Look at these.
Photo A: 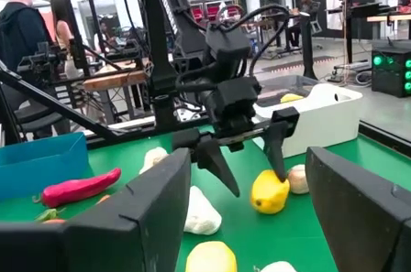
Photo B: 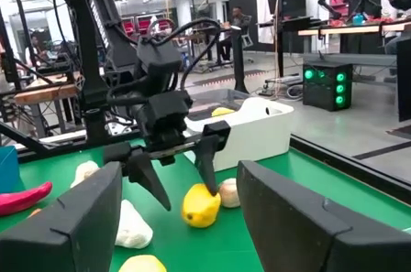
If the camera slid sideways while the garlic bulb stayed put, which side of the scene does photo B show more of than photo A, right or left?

Right

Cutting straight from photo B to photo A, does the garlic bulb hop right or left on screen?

Right

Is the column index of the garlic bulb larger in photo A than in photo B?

Yes

